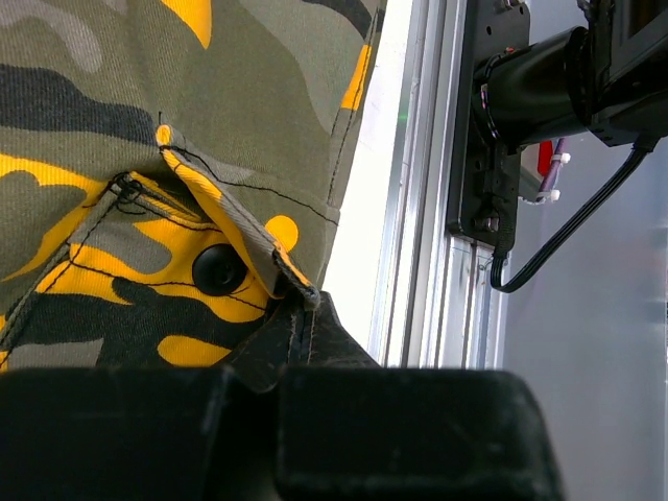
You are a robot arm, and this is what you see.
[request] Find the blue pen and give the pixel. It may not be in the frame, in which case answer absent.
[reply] absent
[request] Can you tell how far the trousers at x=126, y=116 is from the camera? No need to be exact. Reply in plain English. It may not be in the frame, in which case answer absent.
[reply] Somewhere near 112 mm.
